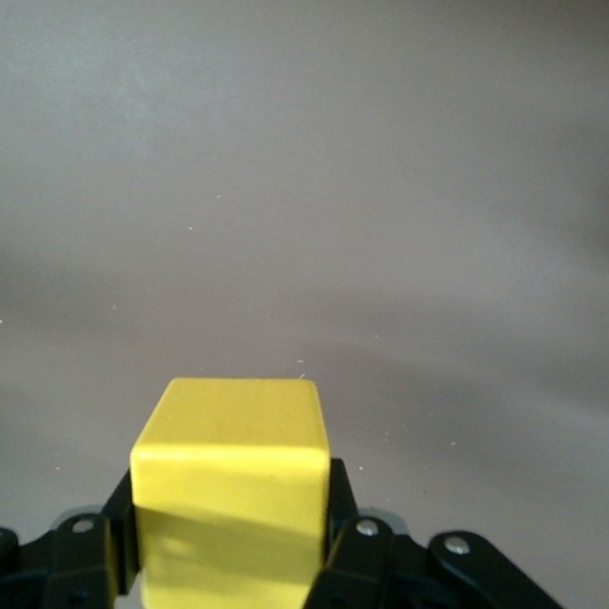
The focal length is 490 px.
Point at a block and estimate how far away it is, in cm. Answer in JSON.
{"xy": [230, 456], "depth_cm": 12.3}
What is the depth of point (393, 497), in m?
0.433
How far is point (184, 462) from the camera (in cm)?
12.2
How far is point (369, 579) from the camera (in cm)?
9.2
